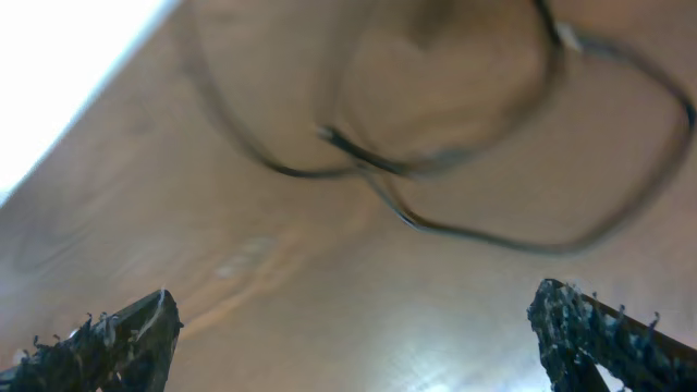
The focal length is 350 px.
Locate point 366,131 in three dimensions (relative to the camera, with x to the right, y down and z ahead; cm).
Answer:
(2.0, -5.8, 32.4)

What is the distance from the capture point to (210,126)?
15.57 inches

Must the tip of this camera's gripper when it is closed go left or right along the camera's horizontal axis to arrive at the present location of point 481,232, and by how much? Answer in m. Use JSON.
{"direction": "right", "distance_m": 0.111}

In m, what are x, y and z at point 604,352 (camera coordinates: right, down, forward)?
(0.051, 0.031, 0.069)

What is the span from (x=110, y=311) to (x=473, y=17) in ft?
1.77

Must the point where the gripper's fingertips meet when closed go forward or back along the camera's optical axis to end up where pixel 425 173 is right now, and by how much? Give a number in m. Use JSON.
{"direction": "forward", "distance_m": 0.208}

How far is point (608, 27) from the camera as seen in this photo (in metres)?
0.25

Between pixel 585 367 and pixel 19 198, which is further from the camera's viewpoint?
pixel 19 198

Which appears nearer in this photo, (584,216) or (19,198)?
(584,216)

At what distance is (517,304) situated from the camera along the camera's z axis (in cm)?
27.5

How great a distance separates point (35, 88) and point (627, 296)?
0.64 metres

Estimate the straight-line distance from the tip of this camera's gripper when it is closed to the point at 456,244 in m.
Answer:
0.22

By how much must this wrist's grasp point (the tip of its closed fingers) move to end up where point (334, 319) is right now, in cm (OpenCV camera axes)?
(-1.0, 8.5, 24.1)

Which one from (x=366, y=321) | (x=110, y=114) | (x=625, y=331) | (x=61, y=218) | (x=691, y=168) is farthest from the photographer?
(x=61, y=218)

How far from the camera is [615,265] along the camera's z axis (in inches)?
9.86

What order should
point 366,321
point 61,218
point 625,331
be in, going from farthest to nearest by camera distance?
point 61,218 > point 366,321 > point 625,331

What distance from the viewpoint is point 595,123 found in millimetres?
255

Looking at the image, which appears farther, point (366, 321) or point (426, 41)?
point (366, 321)

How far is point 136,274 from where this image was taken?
44.3cm

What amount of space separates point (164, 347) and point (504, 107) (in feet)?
0.91

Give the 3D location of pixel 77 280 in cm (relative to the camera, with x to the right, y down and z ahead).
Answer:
(-37.3, 12.0, 48.8)

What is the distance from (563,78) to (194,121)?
366mm

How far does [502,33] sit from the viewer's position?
27.9cm

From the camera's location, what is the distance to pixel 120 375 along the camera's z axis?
7.7cm

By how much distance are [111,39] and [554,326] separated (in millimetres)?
525

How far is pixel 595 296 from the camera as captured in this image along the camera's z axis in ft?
0.84

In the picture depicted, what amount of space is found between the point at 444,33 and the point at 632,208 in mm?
194
